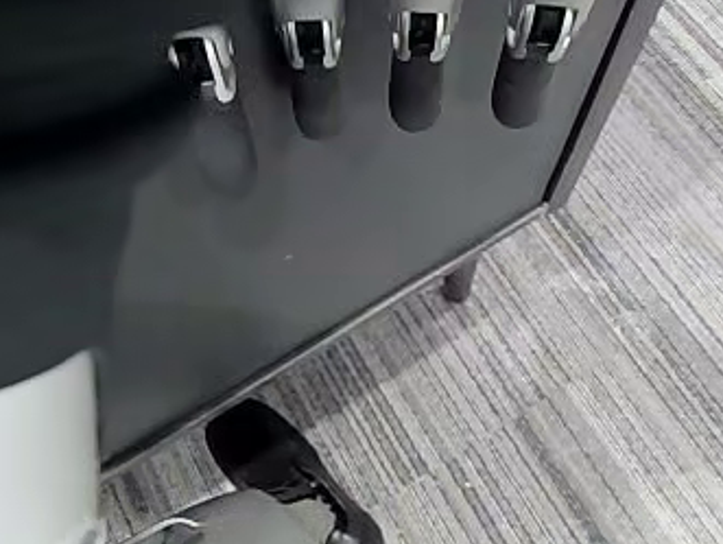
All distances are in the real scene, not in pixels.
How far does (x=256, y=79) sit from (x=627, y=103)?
1.901 feet

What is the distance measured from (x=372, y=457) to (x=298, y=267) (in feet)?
1.098

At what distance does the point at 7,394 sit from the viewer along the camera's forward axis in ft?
0.259

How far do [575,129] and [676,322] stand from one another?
32.7cm

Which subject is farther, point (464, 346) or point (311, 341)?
point (464, 346)

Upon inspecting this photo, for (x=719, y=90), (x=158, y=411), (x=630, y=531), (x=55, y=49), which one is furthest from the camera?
(x=719, y=90)

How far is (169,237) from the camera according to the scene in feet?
0.760

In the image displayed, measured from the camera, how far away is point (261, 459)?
1.819 ft

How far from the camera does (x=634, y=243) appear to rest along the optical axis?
0.629m

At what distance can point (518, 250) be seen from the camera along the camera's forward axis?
2.094ft

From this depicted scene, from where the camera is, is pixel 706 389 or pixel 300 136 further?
pixel 706 389

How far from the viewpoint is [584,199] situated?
25.56 inches

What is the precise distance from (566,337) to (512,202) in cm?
27.2

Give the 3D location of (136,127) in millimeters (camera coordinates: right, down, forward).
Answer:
(-24, -15, 73)

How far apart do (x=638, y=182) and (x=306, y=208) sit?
483 millimetres

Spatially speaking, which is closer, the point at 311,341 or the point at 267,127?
the point at 267,127

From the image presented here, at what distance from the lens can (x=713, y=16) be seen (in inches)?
27.75

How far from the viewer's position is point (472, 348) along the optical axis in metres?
0.611

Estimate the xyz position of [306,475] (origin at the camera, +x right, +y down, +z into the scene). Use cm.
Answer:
(-4.3, 16.2, 55.0)

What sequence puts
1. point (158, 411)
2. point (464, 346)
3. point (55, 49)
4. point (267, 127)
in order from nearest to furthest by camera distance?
point (55, 49) < point (267, 127) < point (158, 411) < point (464, 346)

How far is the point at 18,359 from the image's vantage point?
78 millimetres

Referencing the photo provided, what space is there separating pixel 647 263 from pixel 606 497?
8.21 inches

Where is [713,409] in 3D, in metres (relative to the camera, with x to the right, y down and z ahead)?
(0.290, 0.114, 0.571)
